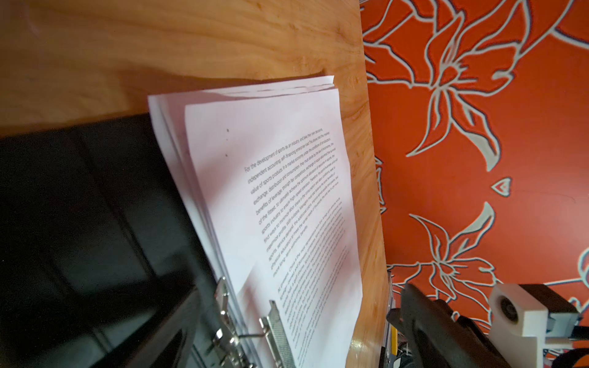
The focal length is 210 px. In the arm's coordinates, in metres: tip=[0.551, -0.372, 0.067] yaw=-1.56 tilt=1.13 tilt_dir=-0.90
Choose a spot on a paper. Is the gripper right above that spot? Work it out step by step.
Paper: pixel (271, 164)
Spot straight below the gripper: (239, 281)
Gap right in the image ≈ 0.028 m
Gap up in the image ≈ 0.066 m
Image right, in the arm's axes = (cos(yaw), sin(yaw)) = (cos(-1.56), sin(-1.56)) = (0.011, -1.000)
Image up, in the arm's axes = (-sin(yaw), cos(yaw)) = (1.000, 0.011)
Move = gap right · image right + gap up · image up = 0.028 · (0.011, -1.000) + 0.066 · (1.000, 0.011) = (0.066, -0.027) m
New position = tip + move = (0.551, -0.372) + (0.066, -0.027) = (0.617, -0.399) m
Distance to move = √(0.066² + (-0.027)²) = 0.071 m
Lined up (within 0.02 m)? 0.071 ≥ 0.02, so no
